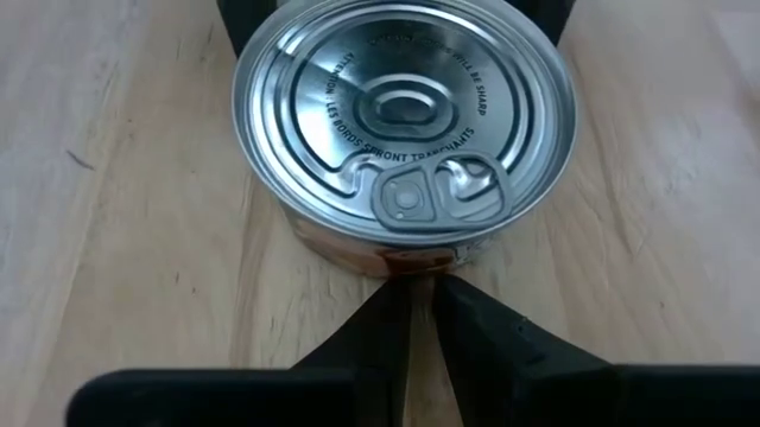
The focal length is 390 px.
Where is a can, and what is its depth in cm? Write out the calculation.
Position in the image: (405, 112)
Opposite edges: (239, 138), (575, 138)
Span in pixels = 575 - 239 = 336 px
Real span ≈ 6.7 cm
Depth = focal length × real span / span in pixels = 390 × 6.7 / 336 = 7.8 cm
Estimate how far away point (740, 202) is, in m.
0.107
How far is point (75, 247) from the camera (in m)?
0.098
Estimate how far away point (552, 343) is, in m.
0.065
